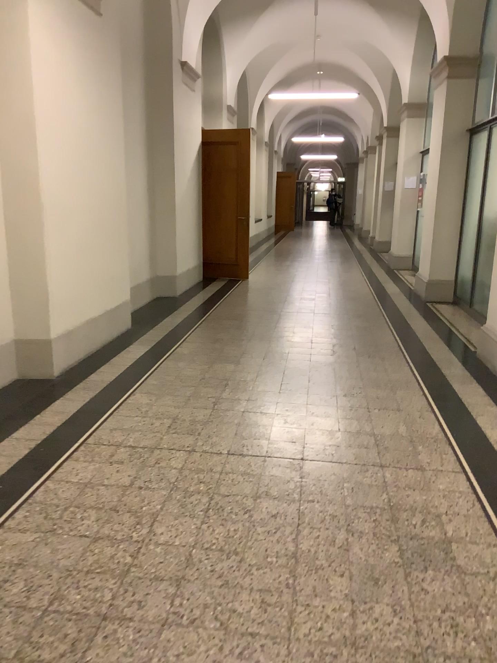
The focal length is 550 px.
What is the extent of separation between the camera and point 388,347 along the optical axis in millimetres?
4965

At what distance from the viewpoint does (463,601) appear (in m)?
1.88

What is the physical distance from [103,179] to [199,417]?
2567mm

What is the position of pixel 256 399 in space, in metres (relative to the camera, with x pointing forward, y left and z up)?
(3.71, -0.06, -0.50)

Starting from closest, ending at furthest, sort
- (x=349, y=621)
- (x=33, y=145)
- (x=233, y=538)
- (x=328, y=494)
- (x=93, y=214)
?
1. (x=349, y=621)
2. (x=233, y=538)
3. (x=328, y=494)
4. (x=33, y=145)
5. (x=93, y=214)

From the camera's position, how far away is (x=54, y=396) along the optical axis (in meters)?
3.65

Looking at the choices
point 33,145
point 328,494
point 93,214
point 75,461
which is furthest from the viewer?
point 93,214

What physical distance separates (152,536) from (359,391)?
82.7 inches

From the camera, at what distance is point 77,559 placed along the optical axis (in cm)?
204

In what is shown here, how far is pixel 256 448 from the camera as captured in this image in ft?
9.81

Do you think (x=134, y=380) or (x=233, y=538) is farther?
(x=134, y=380)

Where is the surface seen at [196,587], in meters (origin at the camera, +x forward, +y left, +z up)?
(1.91, 0.18, -0.92)

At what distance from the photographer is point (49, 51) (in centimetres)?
375

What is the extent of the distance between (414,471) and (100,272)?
3287mm

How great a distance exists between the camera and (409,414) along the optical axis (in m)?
3.49

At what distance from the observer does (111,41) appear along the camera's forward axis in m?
4.96

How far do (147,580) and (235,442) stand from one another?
117cm

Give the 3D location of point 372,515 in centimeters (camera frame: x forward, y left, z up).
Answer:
(237, -54, -83)

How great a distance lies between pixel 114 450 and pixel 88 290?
2.11m

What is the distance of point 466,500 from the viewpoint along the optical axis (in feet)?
8.28

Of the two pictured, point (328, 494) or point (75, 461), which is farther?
point (75, 461)

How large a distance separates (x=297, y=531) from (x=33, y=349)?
2.57 metres

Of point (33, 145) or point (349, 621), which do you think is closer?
point (349, 621)
